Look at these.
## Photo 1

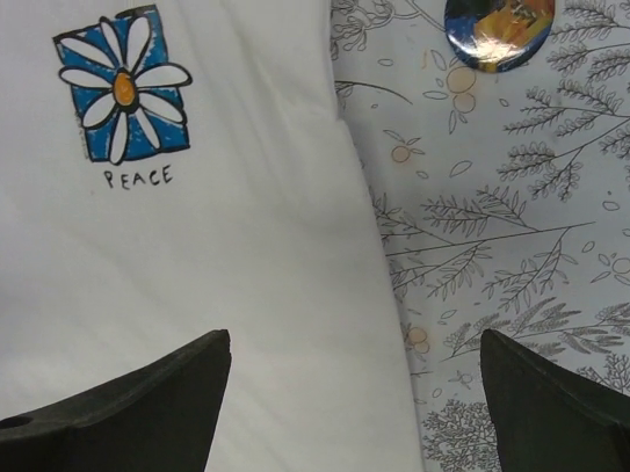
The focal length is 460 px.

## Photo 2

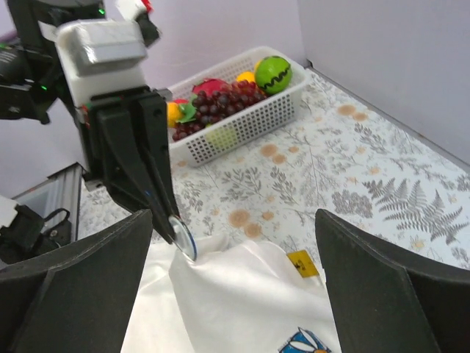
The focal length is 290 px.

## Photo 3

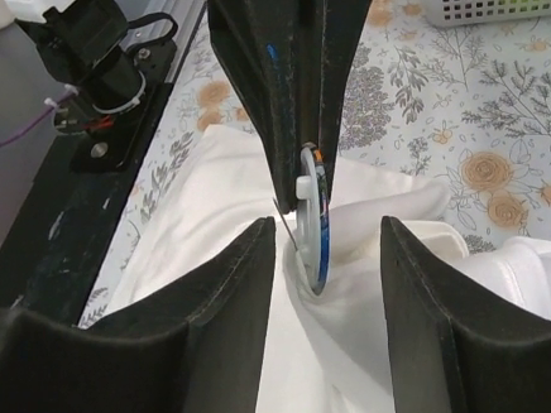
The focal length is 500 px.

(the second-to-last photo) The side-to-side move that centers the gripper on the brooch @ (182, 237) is 4.3cm to the left.
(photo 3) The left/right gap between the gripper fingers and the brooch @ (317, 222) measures 0.2cm to the left.
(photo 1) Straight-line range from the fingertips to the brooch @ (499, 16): 14.8cm.
